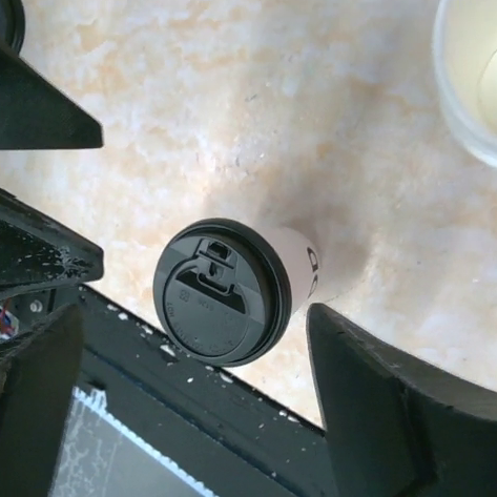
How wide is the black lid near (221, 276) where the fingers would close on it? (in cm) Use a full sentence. The breadth of the black lid near (221, 276) is about 8.4 cm.
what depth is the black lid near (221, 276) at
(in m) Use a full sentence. The camera sees the black lid near (221, 276) at a depth of 0.259 m.
